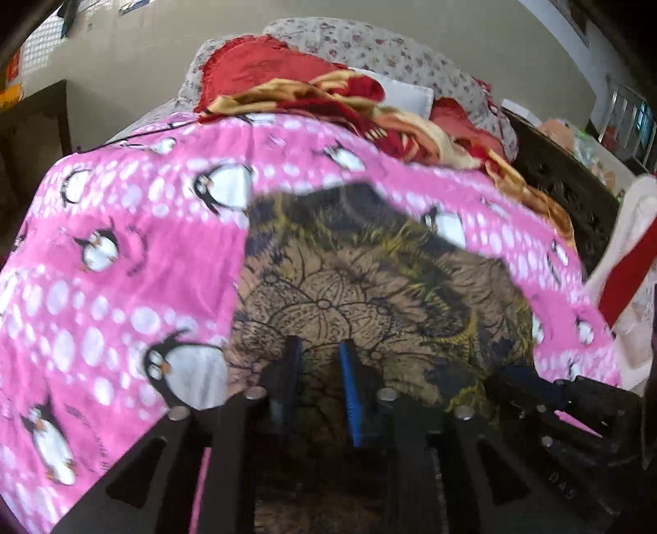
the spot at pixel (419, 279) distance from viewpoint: 6.0 in.
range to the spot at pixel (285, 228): 5.8 in.
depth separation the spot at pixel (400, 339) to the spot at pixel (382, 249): 0.9 in.
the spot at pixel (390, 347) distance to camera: 5.2 in.
